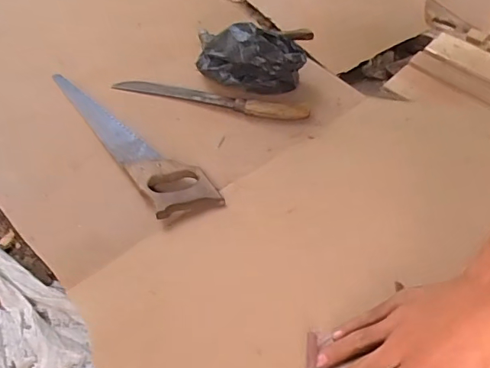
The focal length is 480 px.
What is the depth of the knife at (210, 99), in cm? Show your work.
Edge pixels: (112, 85), (309, 115)
Actual span across the view ≈ 36.0 cm
Span in the image = √((309 − 112)² + (115 − 85)²) = 199 px
Distance = focal length × actual span / span in the image = 480 × 36.0 / 199 = 86.8 cm
